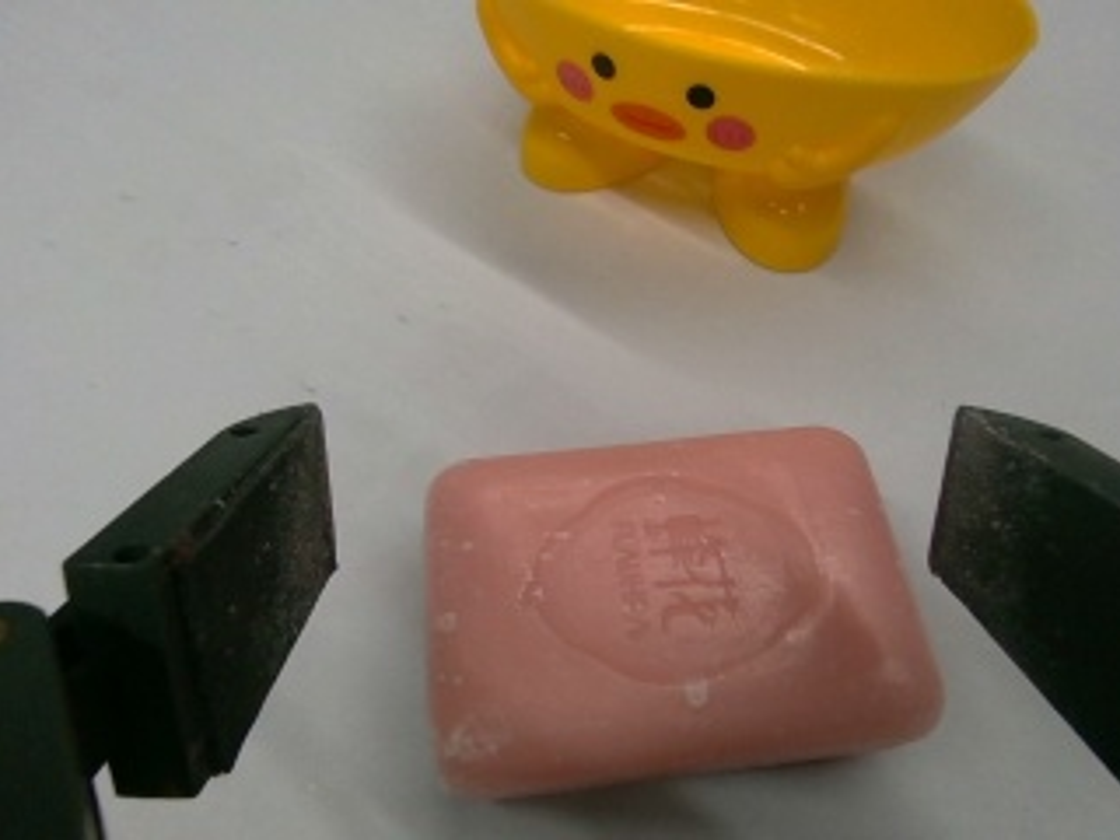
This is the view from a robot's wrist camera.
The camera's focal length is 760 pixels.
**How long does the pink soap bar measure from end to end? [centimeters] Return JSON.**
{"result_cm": 7.3}

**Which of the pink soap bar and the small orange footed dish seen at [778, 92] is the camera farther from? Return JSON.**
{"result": "small orange footed dish"}

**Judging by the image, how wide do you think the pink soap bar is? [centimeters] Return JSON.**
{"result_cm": 5.0}

